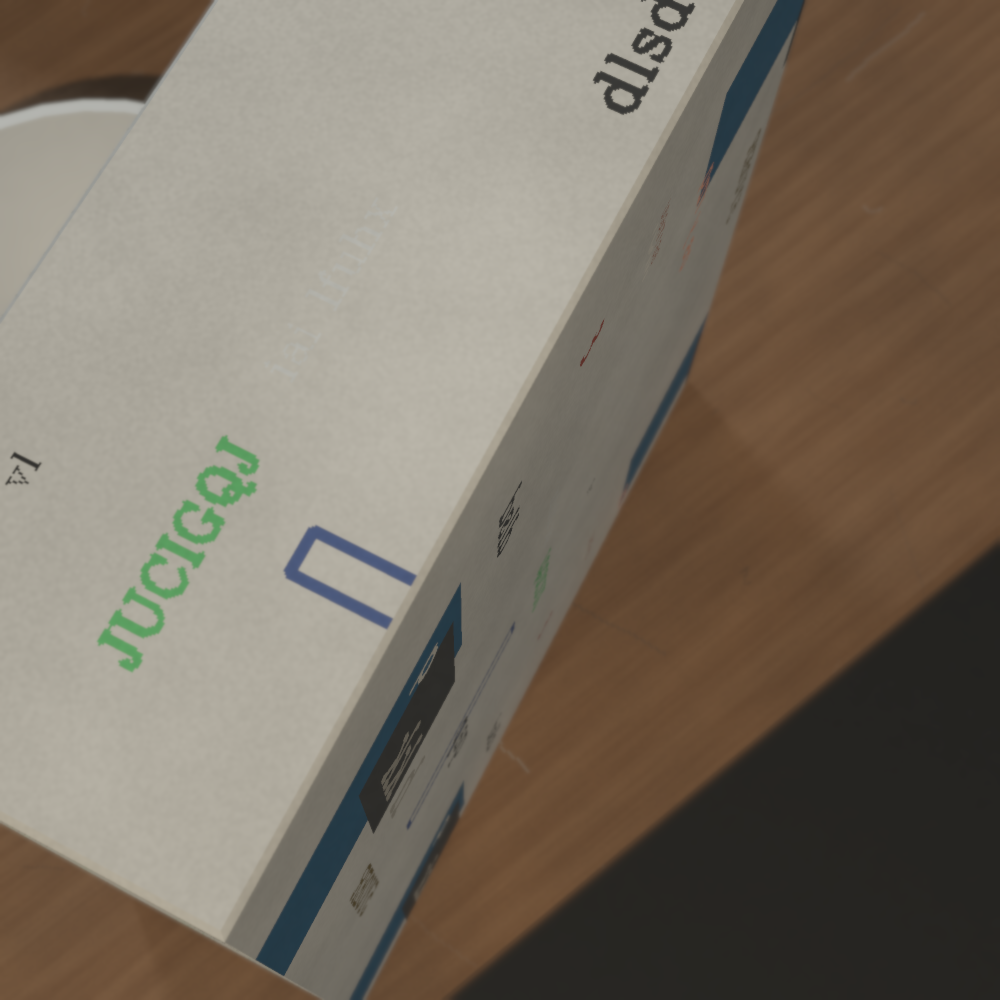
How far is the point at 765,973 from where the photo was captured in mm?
1237

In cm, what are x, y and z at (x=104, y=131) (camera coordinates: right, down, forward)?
(-9.2, -8.6, 39.7)

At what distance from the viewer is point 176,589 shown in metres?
0.180

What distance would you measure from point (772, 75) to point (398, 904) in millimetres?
173

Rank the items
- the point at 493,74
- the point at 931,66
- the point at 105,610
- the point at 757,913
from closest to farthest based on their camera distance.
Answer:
the point at 105,610 < the point at 493,74 < the point at 931,66 < the point at 757,913

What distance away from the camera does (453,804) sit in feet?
1.141

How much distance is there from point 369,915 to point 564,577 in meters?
0.086

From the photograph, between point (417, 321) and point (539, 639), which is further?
point (539, 639)

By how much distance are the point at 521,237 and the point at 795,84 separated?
0.897ft

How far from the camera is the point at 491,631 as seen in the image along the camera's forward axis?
0.266m

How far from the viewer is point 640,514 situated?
0.405 metres

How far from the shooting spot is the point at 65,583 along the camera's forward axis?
18.0 cm

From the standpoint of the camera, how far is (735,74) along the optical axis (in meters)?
0.231

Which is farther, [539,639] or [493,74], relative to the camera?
[539,639]

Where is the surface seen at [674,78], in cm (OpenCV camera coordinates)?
(2.1, -5.0, 20.1)

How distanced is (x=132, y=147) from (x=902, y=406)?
0.261m

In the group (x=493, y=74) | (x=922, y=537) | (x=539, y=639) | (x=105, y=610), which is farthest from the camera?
(x=922, y=537)

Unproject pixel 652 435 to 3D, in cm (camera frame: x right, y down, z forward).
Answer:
(3.5, -1.5, 39.3)

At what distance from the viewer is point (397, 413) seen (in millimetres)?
187

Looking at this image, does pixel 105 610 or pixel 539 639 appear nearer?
pixel 105 610

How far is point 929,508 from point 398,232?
0.802 ft

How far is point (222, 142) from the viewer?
197 millimetres

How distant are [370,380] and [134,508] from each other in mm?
29
